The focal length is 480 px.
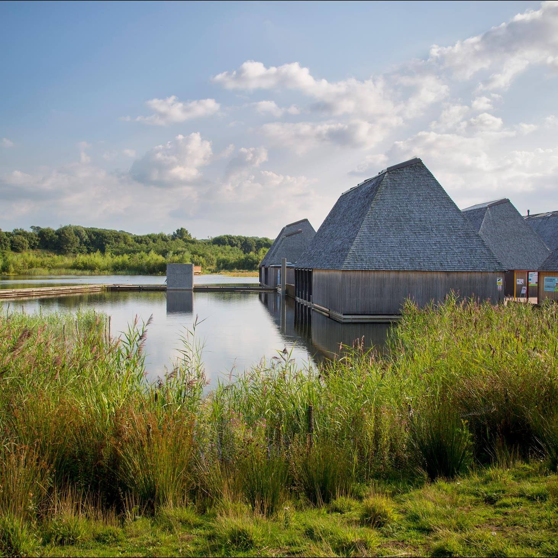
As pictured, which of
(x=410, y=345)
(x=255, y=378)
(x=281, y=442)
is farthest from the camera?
(x=410, y=345)

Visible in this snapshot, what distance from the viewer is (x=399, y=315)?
53.1 ft

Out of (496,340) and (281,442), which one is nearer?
(281,442)

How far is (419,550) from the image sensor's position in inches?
111

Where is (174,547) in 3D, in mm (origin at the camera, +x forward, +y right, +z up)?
(2865, -621, -1595)

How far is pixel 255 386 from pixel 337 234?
1524 cm

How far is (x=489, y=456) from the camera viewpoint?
4387mm

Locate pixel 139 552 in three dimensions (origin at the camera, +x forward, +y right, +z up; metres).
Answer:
(2.82, -0.82, -1.60)

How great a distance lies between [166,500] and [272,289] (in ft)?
99.1

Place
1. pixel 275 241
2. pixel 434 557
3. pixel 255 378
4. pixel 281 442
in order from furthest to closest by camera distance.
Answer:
pixel 275 241 > pixel 255 378 > pixel 281 442 > pixel 434 557

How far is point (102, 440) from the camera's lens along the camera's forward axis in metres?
3.77

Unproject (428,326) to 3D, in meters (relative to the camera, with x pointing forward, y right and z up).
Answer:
(8.84, 2.74, -0.88)

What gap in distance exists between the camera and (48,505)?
339cm

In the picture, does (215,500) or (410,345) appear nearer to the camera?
(215,500)

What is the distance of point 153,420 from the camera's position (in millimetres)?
3756

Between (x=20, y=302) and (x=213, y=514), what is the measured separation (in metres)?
21.5

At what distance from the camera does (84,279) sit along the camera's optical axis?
48.2m

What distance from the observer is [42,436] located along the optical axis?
12.0ft

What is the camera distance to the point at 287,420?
459 cm

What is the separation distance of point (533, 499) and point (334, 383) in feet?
7.20

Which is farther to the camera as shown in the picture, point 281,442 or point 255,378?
point 255,378

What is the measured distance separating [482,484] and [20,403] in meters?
3.84

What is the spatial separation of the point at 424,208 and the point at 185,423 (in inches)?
619
